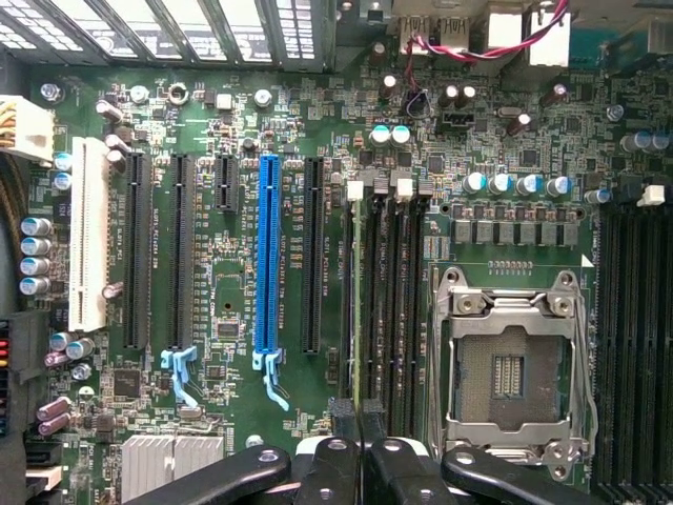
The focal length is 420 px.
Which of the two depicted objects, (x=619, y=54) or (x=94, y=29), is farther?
(x=619, y=54)

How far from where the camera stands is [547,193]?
201 millimetres

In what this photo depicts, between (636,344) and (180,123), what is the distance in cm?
24.7

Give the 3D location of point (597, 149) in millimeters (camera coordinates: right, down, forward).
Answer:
(129, -53, 202)

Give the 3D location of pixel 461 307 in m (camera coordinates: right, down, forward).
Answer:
(0.059, 0.024, 0.195)

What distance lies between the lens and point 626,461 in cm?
20.0

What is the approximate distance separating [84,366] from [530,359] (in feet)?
0.702

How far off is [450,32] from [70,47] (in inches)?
6.61

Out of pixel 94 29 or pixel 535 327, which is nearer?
pixel 94 29

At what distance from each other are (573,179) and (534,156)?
0.074 ft

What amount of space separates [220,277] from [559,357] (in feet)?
0.554

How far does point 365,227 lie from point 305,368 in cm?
7.3

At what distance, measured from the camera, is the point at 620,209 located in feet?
0.635

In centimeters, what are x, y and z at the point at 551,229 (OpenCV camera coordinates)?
(10.3, -1.3, 19.7)

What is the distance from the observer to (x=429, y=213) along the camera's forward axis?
0.200 metres

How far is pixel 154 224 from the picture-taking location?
0.197m

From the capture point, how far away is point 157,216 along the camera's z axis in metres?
0.197

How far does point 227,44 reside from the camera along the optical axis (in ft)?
0.577

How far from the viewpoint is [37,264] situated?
0.188 m

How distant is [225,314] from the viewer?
198 millimetres

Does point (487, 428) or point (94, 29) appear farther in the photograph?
point (487, 428)
